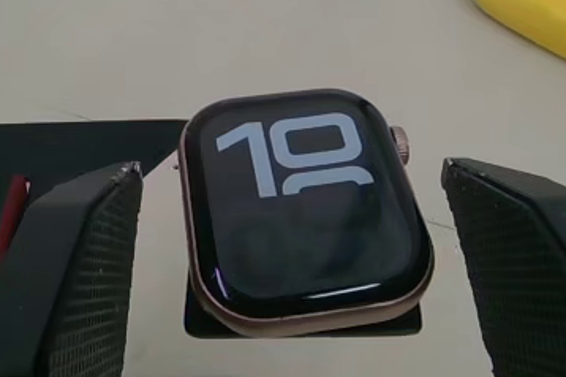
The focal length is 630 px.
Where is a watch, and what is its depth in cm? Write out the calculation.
Position in the image: (309, 238)
Opposite edges: (188, 224), (414, 201)
Apparent size = sqrt((414 - 188)^2 + (224 - 201)^2) = 227 px
Actual size ≈ 3.5 cm
Distance = focal length * actual size / apparent size = 630 * 3.5 / 227 = 9.7 cm
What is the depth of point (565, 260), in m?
0.068
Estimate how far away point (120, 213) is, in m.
0.086
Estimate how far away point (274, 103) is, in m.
0.111
